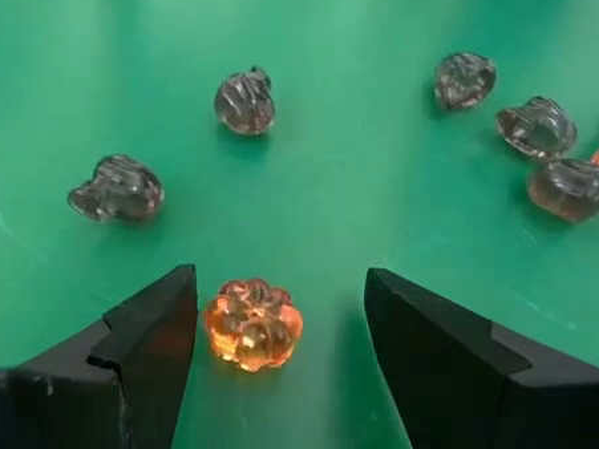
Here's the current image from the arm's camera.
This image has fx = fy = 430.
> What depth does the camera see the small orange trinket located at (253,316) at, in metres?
The depth is 0.098 m.
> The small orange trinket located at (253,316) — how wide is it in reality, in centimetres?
It's about 2.2 cm across.
